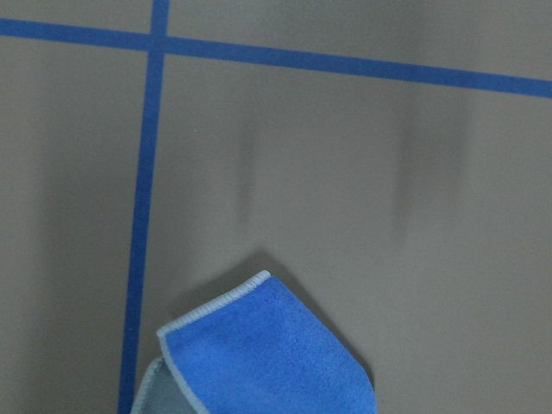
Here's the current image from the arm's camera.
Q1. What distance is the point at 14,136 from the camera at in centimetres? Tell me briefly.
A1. Close to 24.7 cm.

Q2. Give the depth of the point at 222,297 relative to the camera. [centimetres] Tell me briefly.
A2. The depth is 23.9 cm.

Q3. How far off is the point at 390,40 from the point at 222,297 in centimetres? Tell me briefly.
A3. Just about 18.4 cm.

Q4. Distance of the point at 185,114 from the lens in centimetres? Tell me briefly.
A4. 24.4 cm from the camera.

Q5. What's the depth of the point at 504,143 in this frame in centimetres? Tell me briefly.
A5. The point at 504,143 sits about 24.5 cm away.

